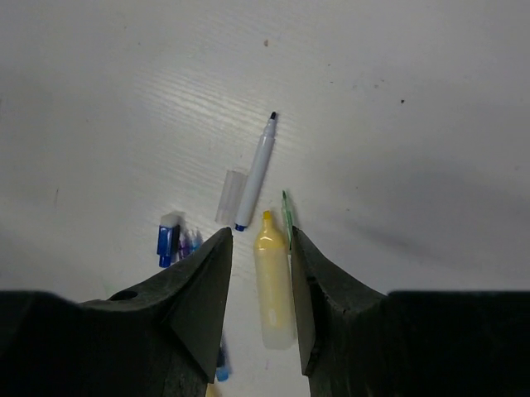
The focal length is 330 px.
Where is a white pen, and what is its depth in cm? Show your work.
Pixel: (266, 144)
Endpoints: (239, 231), (275, 112)
Size in the image = sqrt((275 - 239)**2 + (231 - 112)**2) = 124 px
Real size ~ 8.9 cm
Depth = focal length * real size / size in the image = 330 * 8.9 / 124 = 23.7 cm
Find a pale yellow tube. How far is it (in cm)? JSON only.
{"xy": [273, 275], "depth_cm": 23.6}
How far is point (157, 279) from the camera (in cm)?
9.0
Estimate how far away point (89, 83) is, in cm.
24.7
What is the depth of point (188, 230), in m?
0.249
